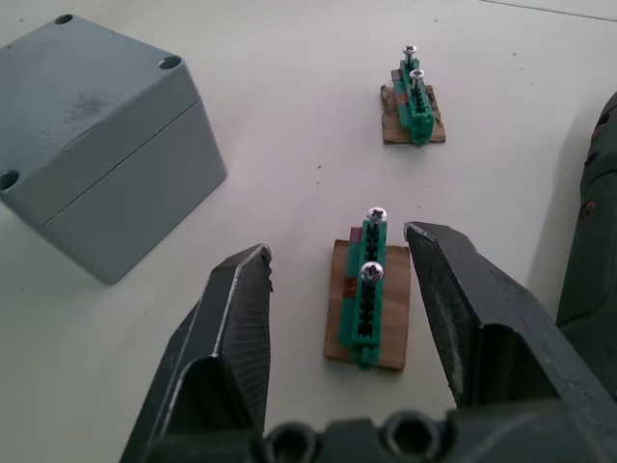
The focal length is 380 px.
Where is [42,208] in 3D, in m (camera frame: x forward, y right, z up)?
(0.106, -0.075, 0.006)

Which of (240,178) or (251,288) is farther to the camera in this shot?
(240,178)

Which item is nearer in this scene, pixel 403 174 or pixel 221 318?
pixel 221 318

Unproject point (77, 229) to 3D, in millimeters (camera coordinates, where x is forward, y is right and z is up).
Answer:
(119, -72, 1)

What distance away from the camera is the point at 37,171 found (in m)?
0.10

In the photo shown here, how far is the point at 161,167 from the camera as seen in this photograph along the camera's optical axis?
134 millimetres

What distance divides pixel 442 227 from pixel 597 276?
54 mm

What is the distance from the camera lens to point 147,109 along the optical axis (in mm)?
118

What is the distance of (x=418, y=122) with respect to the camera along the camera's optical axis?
16.0 centimetres

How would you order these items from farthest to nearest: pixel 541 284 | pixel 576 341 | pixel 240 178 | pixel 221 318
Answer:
pixel 240 178 → pixel 541 284 → pixel 576 341 → pixel 221 318

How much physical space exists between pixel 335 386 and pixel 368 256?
0.04 meters

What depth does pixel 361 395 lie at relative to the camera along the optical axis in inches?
4.30

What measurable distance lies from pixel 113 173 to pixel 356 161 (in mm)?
96

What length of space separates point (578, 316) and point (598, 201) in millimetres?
44

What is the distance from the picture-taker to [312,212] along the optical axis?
0.15m

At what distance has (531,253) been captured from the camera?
13.6 centimetres

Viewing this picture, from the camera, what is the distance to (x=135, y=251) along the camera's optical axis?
0.463 ft

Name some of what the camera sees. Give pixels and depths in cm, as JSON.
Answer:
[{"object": "small green connector block", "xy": [367, 296], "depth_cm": 11.1}]
